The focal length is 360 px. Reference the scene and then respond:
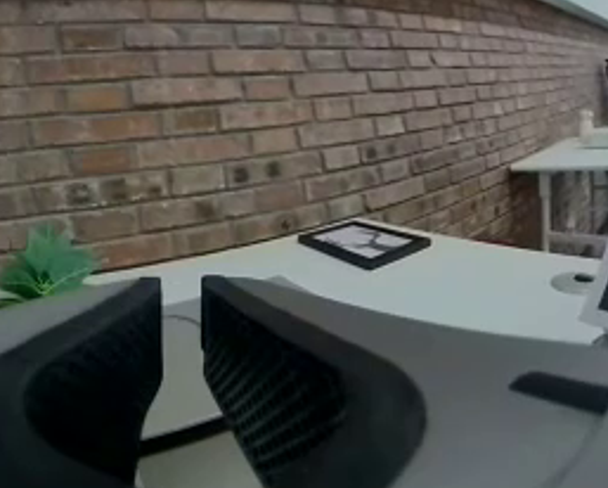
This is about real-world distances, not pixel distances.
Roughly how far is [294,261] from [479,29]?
1.156 m

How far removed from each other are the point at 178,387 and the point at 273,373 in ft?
0.757

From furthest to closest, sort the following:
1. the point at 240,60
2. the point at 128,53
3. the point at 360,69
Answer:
the point at 360,69 → the point at 240,60 → the point at 128,53

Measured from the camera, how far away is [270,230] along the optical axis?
2.589 ft

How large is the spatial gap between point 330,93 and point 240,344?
0.815 meters

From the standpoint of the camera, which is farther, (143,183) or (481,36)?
(481,36)

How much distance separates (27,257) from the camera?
43.2 cm

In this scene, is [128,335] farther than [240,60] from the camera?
No

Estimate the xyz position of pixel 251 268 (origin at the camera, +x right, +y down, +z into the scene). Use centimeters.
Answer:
(-8.7, 4.4, 64.0)

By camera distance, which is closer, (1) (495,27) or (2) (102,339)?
(2) (102,339)

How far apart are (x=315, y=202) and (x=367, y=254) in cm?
24.2

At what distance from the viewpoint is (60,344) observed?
6.8 cm

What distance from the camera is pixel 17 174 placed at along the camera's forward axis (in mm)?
469

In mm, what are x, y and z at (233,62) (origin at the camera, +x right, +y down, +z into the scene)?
(-131, -363, 656)

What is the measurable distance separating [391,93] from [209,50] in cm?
53.2

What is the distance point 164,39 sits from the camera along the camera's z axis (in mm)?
560

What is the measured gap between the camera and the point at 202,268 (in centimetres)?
64.2

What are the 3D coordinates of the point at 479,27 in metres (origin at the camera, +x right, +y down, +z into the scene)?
(0.706, -0.723, 1.185)

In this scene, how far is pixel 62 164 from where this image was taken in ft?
1.674

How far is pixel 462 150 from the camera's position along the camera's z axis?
1.167 metres

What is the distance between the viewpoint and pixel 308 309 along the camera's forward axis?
9.1cm

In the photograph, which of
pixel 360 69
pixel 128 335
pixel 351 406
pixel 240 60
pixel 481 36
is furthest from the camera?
pixel 481 36

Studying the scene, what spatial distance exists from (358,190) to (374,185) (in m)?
0.058
